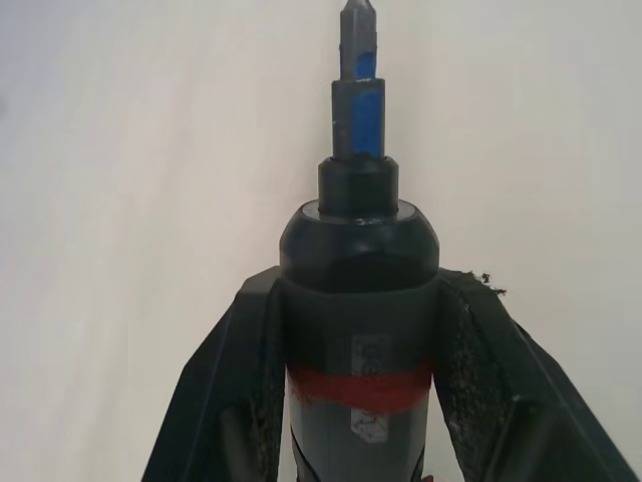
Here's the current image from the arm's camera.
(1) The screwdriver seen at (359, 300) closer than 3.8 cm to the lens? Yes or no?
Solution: no
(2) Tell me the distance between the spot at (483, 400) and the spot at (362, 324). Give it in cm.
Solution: roughly 2.4 cm
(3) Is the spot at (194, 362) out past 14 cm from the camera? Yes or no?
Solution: no
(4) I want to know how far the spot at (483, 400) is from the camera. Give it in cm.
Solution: Somewhere near 6.5 cm.
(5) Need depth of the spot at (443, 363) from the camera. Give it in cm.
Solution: I'd estimate 8.1 cm.
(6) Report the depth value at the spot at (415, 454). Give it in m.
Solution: The spot at (415, 454) sits about 0.090 m away.
